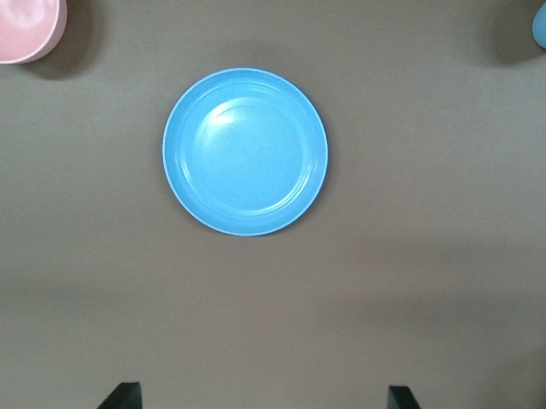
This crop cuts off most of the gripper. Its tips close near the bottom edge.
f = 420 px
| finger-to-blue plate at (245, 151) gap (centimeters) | 40.0 |
